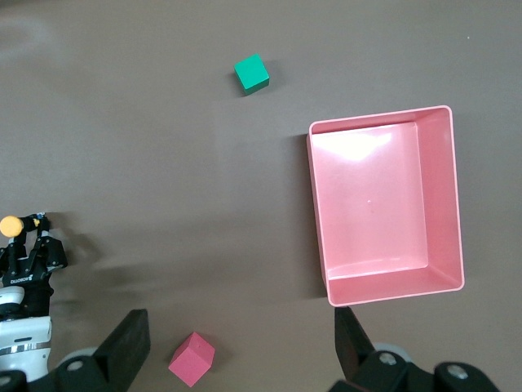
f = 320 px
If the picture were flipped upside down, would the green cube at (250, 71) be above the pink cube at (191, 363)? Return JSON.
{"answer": "no"}

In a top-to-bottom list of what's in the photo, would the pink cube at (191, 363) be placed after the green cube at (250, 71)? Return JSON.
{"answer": "yes"}

